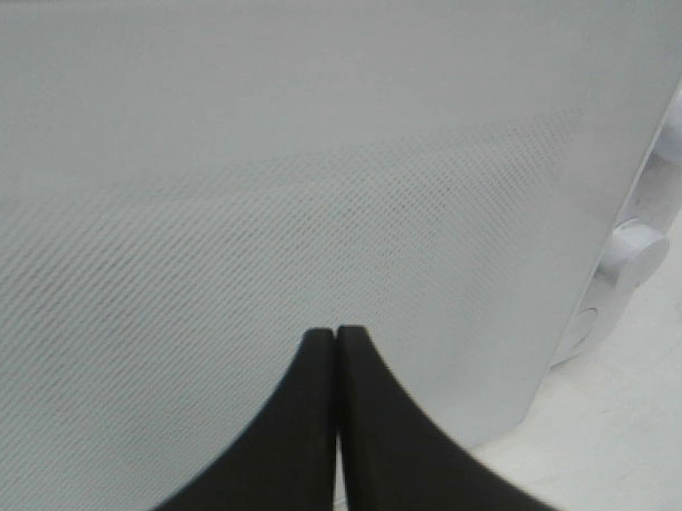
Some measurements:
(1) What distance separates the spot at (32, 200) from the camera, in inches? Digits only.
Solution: 5.1
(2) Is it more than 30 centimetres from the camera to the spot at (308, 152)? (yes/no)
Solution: No.
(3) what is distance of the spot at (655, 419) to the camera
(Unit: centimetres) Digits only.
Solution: 36.5
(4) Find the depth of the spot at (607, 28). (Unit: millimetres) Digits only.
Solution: 176
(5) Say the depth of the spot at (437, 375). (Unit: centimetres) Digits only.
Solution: 24.7
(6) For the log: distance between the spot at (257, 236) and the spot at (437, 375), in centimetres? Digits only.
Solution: 12.5
